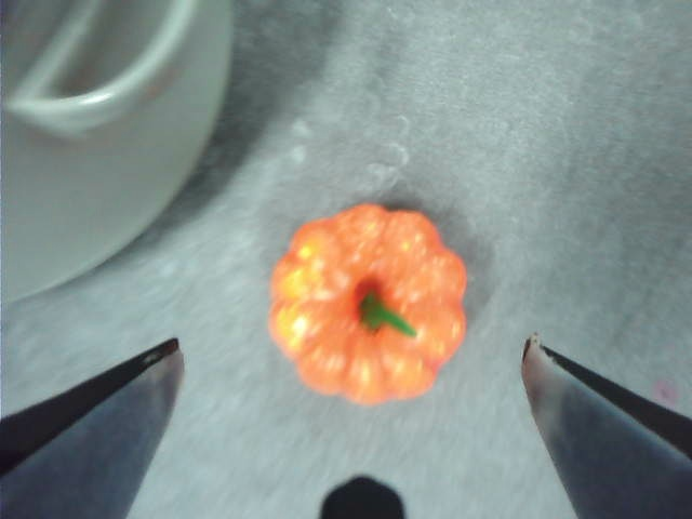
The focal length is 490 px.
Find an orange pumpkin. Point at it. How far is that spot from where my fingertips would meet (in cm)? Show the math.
Where the fingertips would meet: at (354, 351), depth ≈ 13.4 cm
Orange pumpkin: at (369, 319), depth ≈ 18.3 cm
Ahead = object depth - fingertip depth = 18.3 - 13.4 = 4.9 cm
Right of the fingertips ≈ 0.6 cm
Down from the fingertips ≈ -0.3 cm
Total distance = √(ahead² + right² + down²) = √(4.9² + 0.6² + (-0.3)²) = 4.9 cm
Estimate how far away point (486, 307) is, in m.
0.231
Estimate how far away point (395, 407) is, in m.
0.229
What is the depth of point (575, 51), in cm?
24.3
